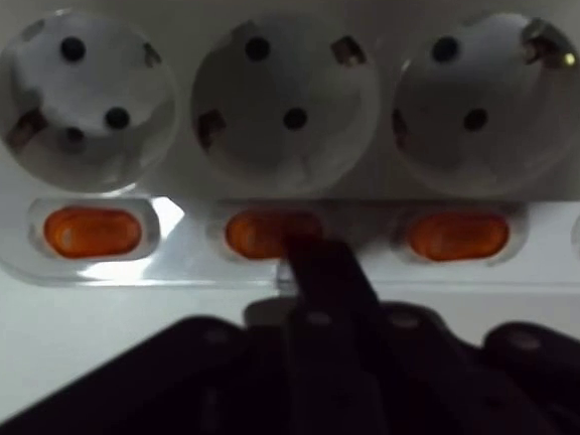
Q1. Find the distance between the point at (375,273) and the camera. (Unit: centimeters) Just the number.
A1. 17.8

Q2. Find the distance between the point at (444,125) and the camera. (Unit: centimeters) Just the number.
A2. 17.8

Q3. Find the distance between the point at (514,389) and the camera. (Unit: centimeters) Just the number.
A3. 10.6

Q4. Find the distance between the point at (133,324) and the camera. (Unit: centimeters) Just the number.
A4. 22.1

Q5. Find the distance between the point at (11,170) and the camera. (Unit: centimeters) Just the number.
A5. 15.5

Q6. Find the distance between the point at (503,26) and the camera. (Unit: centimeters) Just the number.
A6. 16.8

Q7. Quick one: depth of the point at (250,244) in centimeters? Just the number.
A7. 16.9

